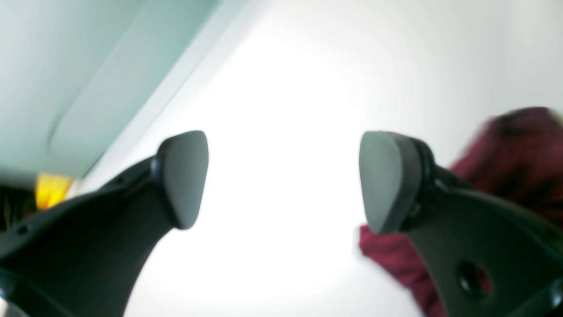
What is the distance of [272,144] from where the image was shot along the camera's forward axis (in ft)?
1.075

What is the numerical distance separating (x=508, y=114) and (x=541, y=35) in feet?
0.283

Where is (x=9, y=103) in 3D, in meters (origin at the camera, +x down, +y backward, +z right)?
(-0.093, -0.375, -0.446)

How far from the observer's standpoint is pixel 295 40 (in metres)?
0.354

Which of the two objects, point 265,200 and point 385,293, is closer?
point 385,293

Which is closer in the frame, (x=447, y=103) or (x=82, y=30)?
(x=447, y=103)

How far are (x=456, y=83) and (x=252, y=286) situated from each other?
320 mm

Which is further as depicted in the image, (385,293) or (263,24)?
(263,24)

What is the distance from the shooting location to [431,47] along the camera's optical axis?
0.263 meters

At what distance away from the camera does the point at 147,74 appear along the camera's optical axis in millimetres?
468

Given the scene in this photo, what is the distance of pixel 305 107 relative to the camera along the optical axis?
31.8 centimetres

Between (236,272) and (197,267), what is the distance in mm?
68

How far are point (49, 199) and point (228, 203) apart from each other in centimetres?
55.1

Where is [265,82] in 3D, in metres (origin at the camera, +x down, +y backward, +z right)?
(-0.118, -0.361, -0.032)

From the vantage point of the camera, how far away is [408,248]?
22.5cm

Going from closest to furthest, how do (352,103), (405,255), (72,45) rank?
(405,255), (352,103), (72,45)

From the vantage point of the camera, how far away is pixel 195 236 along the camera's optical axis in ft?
1.148

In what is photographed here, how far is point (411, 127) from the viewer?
0.252 meters

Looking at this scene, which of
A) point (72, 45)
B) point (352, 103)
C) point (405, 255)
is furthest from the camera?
point (72, 45)

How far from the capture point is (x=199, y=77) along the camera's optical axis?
1.429 ft

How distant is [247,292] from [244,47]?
0.367m

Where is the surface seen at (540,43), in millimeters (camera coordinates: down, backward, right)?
(-110, -218, 238)

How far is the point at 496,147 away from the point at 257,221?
259 mm
